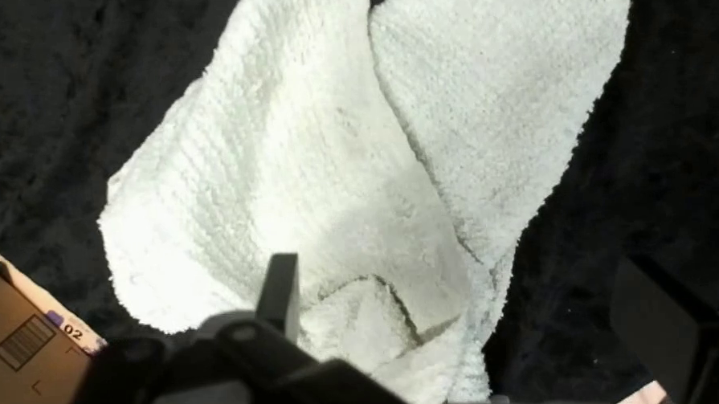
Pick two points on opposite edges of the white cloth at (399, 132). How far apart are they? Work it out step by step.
Actual size ≈ 13.1 cm
Edges: (212, 60), (549, 190)
Size in pixels = √((549 − 212)² + (190 − 60)²) = 361 px
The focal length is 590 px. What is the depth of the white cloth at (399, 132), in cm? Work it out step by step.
Distance = focal length × actual size / size in pixels = 590 × 13.1 / 361 = 21.4 cm
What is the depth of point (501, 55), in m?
0.202
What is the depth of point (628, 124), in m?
0.223
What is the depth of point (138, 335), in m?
0.302
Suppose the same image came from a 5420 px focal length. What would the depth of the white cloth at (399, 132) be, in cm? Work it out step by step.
Distance = focal length × actual size / size in pixels = 5420 × 13.1 / 361 = 196.7 cm
